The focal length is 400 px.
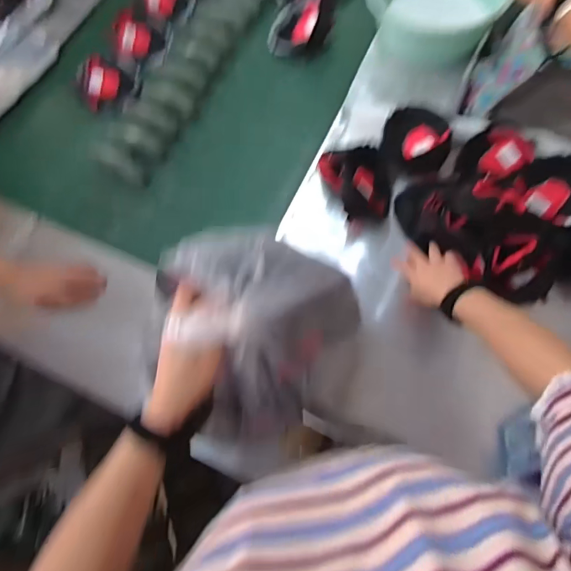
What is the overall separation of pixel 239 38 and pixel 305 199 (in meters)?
0.502

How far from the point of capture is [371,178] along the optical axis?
74.9 centimetres

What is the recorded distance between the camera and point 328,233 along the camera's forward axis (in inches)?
31.54

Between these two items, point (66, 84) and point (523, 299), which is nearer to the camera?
point (523, 299)

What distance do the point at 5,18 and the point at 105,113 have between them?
438 millimetres

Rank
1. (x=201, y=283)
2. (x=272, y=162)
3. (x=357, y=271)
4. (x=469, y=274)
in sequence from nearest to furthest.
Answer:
(x=201, y=283) < (x=469, y=274) < (x=357, y=271) < (x=272, y=162)

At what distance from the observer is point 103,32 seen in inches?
39.72

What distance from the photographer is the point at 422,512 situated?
0.881ft

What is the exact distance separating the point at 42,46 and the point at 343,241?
0.998 meters

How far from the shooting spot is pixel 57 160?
966 mm

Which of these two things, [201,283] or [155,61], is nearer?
[201,283]

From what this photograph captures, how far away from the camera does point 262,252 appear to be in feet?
1.420

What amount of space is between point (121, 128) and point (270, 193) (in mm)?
387

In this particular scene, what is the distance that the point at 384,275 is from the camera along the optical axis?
729mm

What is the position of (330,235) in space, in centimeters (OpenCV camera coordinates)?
(9.2, -10.2, 79.9)

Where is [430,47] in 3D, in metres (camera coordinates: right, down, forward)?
(0.346, -0.566, 0.897)

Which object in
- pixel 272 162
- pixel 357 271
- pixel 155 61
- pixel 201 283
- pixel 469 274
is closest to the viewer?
pixel 201 283

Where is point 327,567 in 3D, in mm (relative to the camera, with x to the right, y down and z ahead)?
(27, 175, 259)

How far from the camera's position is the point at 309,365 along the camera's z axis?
0.486m

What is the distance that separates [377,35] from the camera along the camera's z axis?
0.942 metres

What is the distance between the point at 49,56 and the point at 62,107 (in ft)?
0.647

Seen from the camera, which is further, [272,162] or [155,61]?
[155,61]

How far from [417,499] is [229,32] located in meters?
1.082
